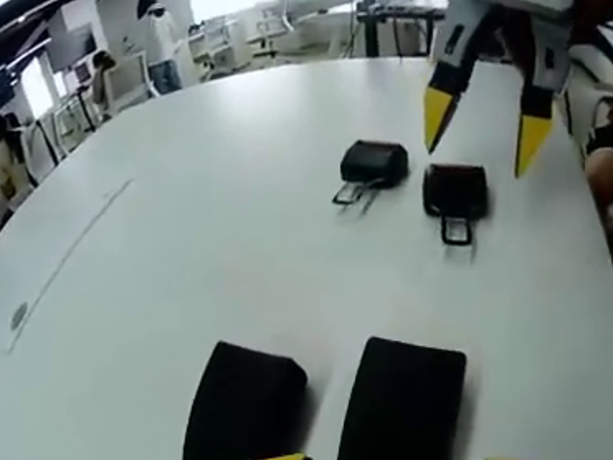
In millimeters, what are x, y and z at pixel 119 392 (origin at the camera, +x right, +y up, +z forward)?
(-143, -106, 209)

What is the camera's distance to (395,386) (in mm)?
142

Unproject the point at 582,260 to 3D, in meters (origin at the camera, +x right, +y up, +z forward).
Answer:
(0.194, -0.014, 0.192)

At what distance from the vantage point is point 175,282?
0.274 metres

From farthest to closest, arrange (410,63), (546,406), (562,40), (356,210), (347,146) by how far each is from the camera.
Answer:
(410,63) > (347,146) > (356,210) > (562,40) > (546,406)

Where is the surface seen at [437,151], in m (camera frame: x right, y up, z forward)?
(0.125, 0.081, 0.325)

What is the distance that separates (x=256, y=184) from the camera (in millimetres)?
347

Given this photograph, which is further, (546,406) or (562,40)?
(562,40)

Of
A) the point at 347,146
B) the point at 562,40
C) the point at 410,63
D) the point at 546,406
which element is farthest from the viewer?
the point at 410,63

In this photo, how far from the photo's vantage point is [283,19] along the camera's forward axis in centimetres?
377.9

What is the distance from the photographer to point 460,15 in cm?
20.6

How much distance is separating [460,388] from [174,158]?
1.481 ft

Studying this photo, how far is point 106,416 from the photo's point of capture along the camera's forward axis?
19.7 centimetres

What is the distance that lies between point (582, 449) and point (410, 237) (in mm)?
182

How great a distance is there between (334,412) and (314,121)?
35.1 centimetres

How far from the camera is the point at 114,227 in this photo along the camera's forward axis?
0.375 meters

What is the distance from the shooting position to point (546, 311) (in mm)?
174

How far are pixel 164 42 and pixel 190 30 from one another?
865 mm

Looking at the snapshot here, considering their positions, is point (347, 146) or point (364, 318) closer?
point (364, 318)

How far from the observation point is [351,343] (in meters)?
0.195

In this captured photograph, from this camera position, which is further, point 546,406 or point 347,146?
point 347,146

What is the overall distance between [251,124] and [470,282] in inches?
14.56

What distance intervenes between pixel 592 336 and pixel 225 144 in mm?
438
